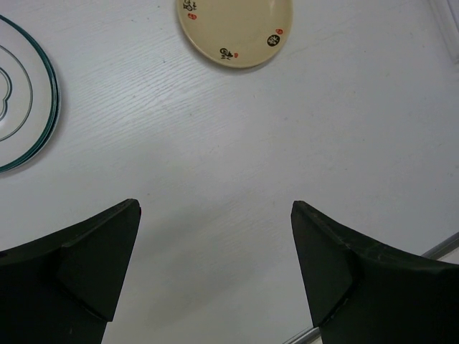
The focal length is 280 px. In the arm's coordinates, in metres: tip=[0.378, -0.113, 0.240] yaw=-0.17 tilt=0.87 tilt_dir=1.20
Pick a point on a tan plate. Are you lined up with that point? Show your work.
Tan plate: at (239, 34)
Spot straight below the gripper: (181, 180)
Error right in the image ≈ 0.076 m
Error up in the image ≈ 0.194 m
Image right, in the arm's axes = (cos(yaw), sin(yaw)) = (cos(-0.17), sin(-0.17)) = (0.986, -0.169)
Image up, in the arm's axes = (-sin(yaw), cos(yaw)) = (0.169, 0.986)
Move = error right × image right + error up × image up = 0.076 × (0.986, -0.169) + 0.194 × (0.169, 0.986) = (0.108, 0.178) m
Target = tip + move = (0.378, -0.113) + (0.108, 0.178) = (0.486, 0.065) m
Distance to move = √(0.108² + 0.178²) = 0.208 m
Lined up (within 0.02 m)? 0.208 ≥ 0.02, so no
